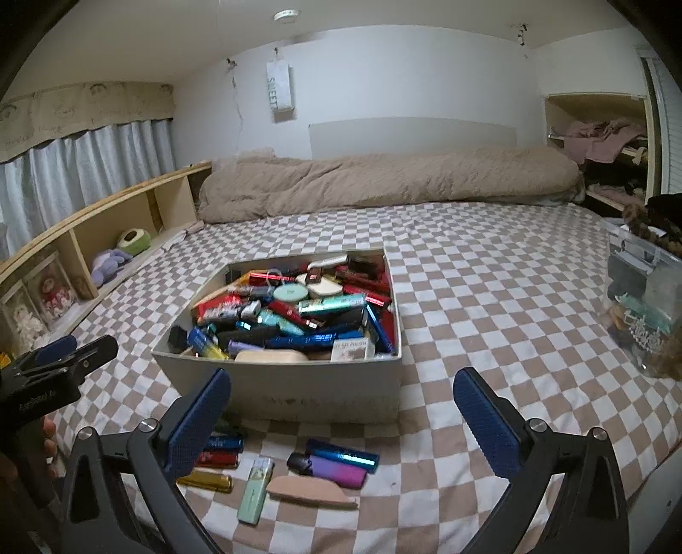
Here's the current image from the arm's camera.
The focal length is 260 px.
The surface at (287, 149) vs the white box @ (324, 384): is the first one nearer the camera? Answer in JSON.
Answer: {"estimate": false}
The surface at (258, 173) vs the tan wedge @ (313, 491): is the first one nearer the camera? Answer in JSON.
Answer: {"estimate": false}
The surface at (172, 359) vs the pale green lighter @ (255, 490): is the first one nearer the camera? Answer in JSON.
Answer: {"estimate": false}
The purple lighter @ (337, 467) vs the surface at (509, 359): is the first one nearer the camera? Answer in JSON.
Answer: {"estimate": true}
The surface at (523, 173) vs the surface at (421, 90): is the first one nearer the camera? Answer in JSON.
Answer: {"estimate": true}
